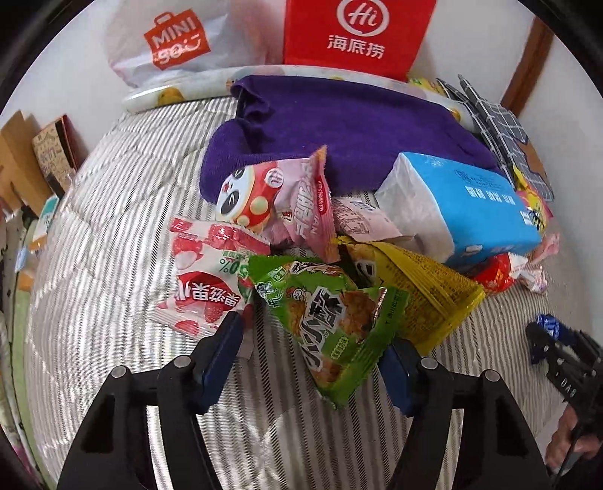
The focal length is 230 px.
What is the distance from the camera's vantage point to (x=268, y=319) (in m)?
0.133

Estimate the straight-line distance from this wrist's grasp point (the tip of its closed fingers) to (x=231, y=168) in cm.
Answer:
11.2

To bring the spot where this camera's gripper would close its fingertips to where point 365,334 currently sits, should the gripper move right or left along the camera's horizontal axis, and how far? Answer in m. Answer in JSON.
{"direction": "right", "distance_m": 0.024}

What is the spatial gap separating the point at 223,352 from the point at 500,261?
178 millimetres

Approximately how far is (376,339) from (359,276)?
0.116 feet

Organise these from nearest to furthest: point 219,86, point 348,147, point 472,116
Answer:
point 348,147
point 219,86
point 472,116

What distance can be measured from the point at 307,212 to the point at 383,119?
9.97 inches

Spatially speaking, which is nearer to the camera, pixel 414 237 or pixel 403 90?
pixel 414 237

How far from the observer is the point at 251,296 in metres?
0.118

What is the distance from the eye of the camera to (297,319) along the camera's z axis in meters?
0.098

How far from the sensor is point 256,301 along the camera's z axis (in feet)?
0.449

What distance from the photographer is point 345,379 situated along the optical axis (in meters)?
0.090

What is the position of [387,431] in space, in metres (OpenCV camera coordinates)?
(0.050, 0.106, 0.106)

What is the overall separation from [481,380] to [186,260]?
0.487ft

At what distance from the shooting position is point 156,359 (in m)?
0.110

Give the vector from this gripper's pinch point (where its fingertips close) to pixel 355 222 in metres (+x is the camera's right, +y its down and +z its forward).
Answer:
(0.029, -0.055, 0.003)

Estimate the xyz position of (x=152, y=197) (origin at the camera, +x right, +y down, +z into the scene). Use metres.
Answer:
(-0.136, -0.053, 0.170)

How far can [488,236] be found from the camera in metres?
0.117

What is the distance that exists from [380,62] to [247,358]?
0.451m

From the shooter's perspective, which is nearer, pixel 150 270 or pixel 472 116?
pixel 150 270

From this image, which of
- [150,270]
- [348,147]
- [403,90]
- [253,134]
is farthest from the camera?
[403,90]

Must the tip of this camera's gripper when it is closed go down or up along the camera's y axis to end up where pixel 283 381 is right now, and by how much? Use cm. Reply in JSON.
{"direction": "down", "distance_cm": 3.5}

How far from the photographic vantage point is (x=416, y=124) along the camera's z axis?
0.283 meters

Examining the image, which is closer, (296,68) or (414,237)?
(414,237)

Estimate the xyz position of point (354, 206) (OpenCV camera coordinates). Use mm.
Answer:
(33, -34, 153)

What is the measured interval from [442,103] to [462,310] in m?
0.403

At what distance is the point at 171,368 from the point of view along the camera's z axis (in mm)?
67
